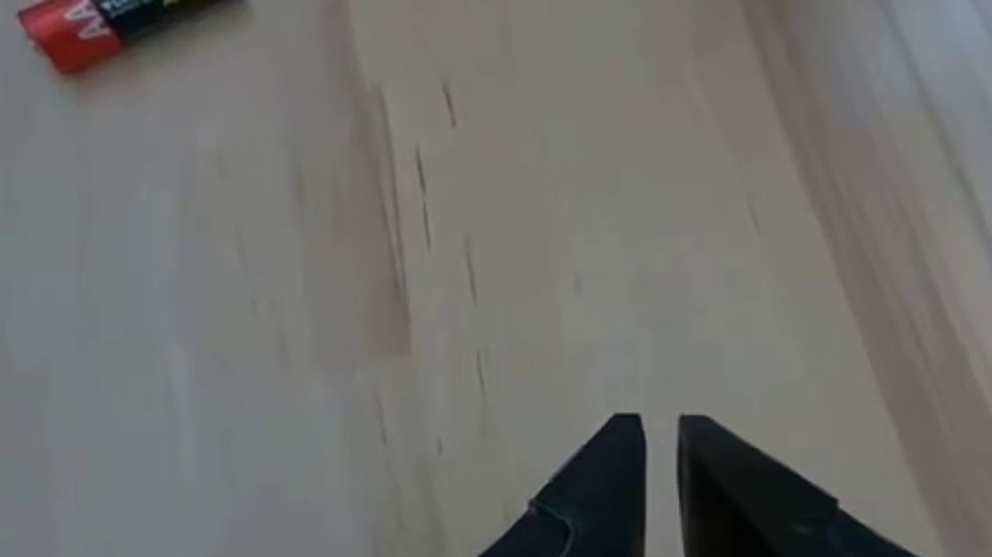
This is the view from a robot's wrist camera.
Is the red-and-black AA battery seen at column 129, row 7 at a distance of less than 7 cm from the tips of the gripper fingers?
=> No.
